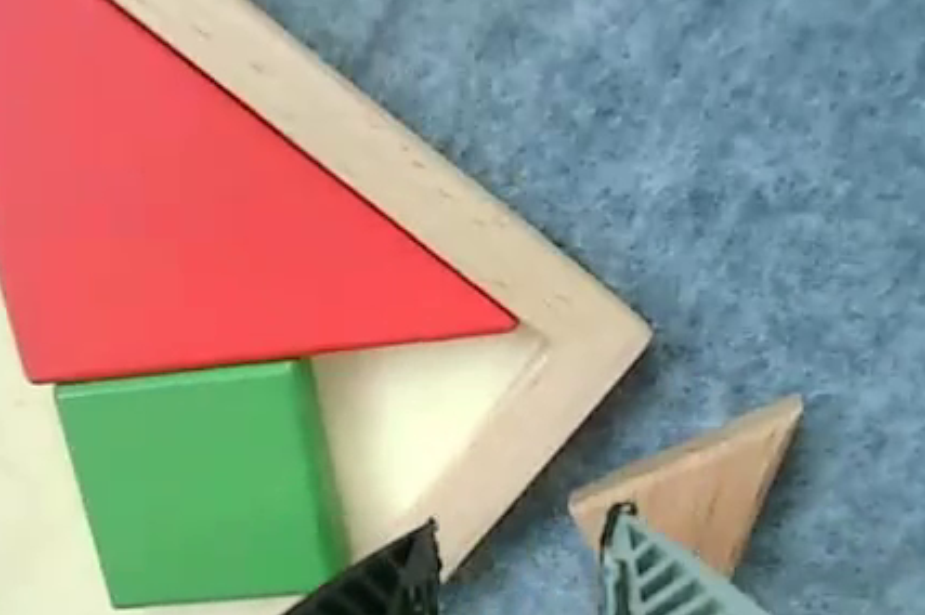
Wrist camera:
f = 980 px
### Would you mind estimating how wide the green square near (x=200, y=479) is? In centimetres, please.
3.6 centimetres, roughly.

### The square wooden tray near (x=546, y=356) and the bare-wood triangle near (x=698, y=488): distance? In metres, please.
Straight line: 0.028 metres.

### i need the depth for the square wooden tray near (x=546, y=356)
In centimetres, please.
I'd say 13.0 centimetres.

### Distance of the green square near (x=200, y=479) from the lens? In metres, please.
I'd say 0.139 metres.

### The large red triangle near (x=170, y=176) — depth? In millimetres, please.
Depth: 126 millimetres.

